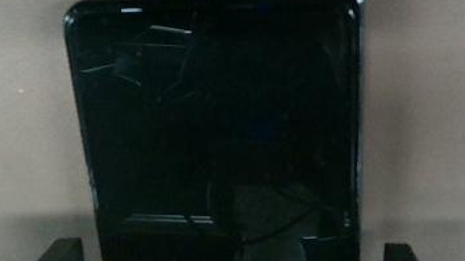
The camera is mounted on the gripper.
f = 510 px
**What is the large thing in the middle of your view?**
A glossy black panel with rounded corners

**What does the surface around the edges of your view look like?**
It is a plain, dull beige or brownish-grey surface.

**Compute the left/right, up/down and forward/back components of the move to the point at (219, 186), in the hand frame. In inches, please.**
Shift 0.1 inches left, 1.3 inches up and 1.2 inches back.

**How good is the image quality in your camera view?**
The image is dim, slightly blurry and grainy.

